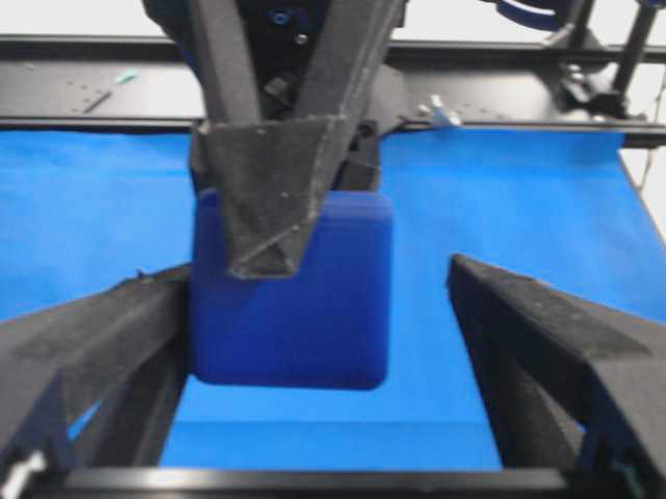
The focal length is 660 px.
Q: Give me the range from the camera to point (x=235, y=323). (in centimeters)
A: 13.2 centimeters
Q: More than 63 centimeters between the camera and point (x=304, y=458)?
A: no
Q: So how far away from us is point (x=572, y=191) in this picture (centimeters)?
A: 61.2 centimeters
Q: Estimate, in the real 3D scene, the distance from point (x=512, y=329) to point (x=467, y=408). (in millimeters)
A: 348 millimeters
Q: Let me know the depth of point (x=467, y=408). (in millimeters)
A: 450 millimeters
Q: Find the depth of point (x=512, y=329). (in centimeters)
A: 12.1 centimeters
